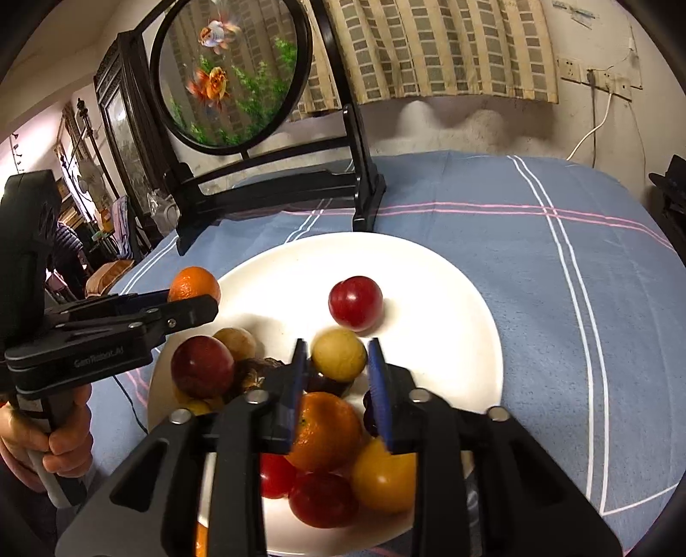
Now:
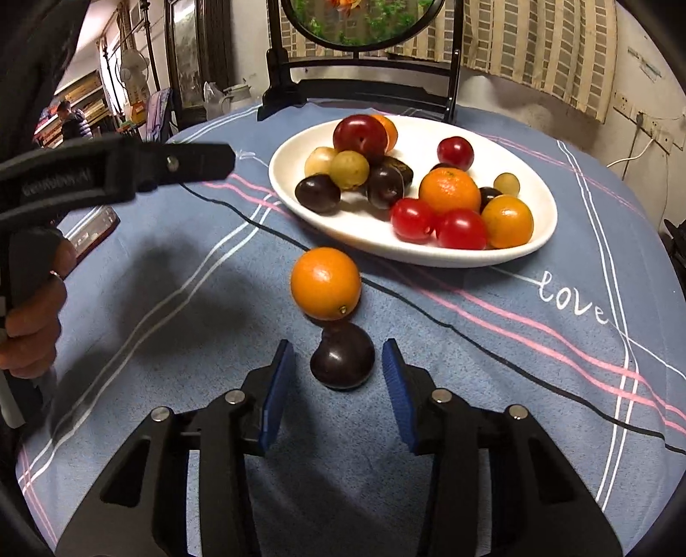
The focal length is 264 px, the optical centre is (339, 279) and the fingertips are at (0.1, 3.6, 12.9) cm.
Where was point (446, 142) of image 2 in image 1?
[337, 291]
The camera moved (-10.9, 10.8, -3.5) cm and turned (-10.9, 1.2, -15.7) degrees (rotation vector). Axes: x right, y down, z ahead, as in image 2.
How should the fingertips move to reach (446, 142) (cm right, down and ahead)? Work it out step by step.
Match in image 1: (337, 291)
Lens distortion: too large to triangulate
Depth: about 21.5 cm
Right of the camera: about 10.3 cm
Down from the camera: about -13.3 cm
From the fingertips = (right, down, depth) - fingertips = (10.3, -13.3, 21.5) - (0.1, 3.6, 12.9) = (10.2, -16.9, 8.6) cm
Between the fingers? no
